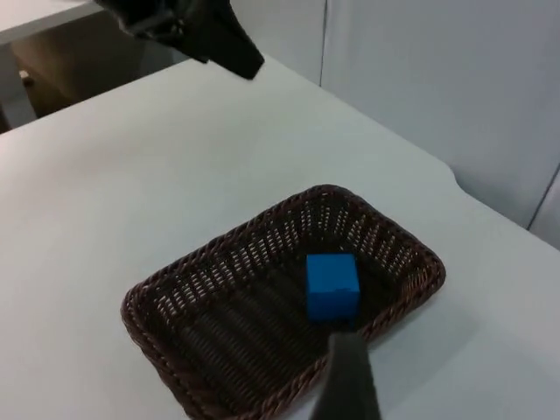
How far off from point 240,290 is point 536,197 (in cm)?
39.8

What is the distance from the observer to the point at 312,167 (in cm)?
76.5

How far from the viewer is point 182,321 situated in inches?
22.30

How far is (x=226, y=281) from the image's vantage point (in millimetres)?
593

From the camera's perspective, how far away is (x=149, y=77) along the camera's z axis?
36.13 inches

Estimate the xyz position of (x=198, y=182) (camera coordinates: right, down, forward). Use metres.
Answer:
(-0.112, -0.059, 0.738)

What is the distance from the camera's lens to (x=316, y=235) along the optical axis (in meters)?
0.657

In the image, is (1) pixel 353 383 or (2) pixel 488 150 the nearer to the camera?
(1) pixel 353 383

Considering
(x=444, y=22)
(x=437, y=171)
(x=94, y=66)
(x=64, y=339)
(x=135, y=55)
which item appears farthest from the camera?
(x=94, y=66)

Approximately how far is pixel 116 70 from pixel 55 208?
84.7 centimetres

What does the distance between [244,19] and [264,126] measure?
26.6cm

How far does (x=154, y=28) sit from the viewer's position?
39.4cm

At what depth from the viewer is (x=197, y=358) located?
0.542 meters

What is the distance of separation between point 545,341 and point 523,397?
0.253 ft

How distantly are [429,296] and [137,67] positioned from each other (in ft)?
3.548

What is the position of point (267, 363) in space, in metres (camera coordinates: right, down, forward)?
(-0.012, 0.140, 0.539)

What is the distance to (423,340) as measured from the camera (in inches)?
22.56

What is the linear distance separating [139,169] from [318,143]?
0.266 meters

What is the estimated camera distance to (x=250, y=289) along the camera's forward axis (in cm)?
60.3

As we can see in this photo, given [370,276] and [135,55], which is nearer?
[370,276]

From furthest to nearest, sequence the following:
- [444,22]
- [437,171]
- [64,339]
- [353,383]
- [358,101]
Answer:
[358,101] → [437,171] → [444,22] → [64,339] → [353,383]

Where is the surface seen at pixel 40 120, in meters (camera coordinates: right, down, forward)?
(-0.365, -0.161, 0.826)

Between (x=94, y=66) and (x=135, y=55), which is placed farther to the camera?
(x=94, y=66)
